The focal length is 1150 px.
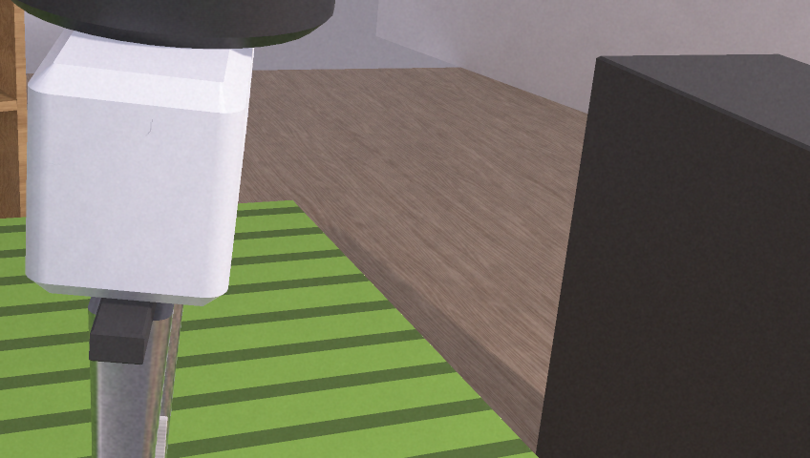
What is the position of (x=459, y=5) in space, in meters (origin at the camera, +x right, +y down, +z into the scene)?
(0.236, -0.963, 4.956)

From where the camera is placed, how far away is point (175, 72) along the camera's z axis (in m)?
0.19

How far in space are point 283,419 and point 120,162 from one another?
577mm

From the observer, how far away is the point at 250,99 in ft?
13.82

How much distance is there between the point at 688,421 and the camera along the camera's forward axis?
1.45 meters

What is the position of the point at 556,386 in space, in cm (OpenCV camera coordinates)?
(22.7, 23.7, 172.9)

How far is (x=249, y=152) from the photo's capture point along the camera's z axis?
3.63 meters

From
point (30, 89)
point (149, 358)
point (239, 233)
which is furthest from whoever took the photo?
point (239, 233)

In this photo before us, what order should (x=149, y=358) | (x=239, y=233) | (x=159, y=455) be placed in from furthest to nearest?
(x=239, y=233)
(x=159, y=455)
(x=149, y=358)

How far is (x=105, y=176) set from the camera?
0.19m

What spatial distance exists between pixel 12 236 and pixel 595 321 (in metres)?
0.88

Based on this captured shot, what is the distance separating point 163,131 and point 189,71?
12 millimetres

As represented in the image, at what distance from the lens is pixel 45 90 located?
18.2cm

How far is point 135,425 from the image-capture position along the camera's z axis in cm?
22.0

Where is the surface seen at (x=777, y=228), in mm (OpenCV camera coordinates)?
(413, -1, 1279)

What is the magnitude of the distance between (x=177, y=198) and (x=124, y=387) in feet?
0.15

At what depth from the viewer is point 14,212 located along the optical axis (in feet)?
5.13

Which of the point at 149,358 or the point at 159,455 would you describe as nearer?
the point at 149,358

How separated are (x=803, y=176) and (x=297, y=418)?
0.72m

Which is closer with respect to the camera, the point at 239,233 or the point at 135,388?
the point at 135,388

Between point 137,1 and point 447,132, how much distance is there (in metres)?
3.87

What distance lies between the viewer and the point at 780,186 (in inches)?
49.95
